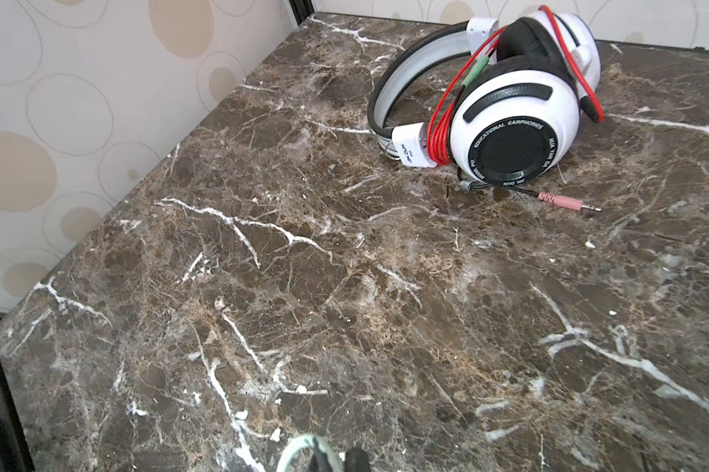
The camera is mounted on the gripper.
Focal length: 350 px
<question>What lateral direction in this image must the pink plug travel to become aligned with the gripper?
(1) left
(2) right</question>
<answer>1</answer>
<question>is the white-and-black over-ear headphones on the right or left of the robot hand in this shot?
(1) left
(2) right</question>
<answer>2</answer>
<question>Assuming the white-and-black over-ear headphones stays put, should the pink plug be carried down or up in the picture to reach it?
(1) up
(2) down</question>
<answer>1</answer>
